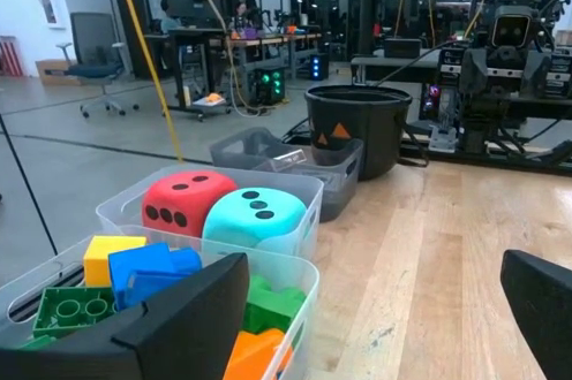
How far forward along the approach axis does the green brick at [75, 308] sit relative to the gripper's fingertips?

The axial distance from the jaws to the green brick at [75, 308] is 112 mm.

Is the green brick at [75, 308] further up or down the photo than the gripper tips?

The green brick at [75, 308] is further down in the photo.

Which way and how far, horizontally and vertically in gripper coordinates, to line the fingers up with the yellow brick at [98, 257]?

The sideways and vertical offset from the gripper's axis to the yellow brick at [98, 257] is 187 mm left and 79 mm down.

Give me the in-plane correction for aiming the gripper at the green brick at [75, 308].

In its own frame, the gripper should go toward the green brick at [75, 308] by 188 mm left and 99 mm down.

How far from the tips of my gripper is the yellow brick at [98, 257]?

The gap between the jaw tips and the yellow brick at [98, 257] is about 249 mm.

